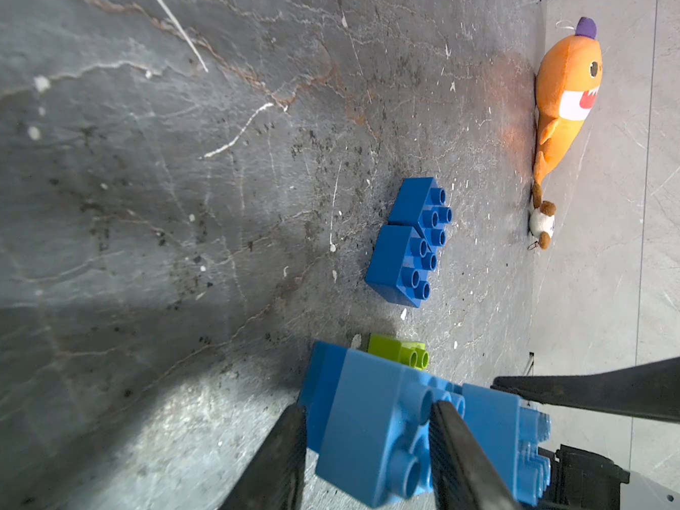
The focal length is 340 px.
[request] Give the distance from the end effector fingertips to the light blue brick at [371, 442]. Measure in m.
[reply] approx 0.007 metres
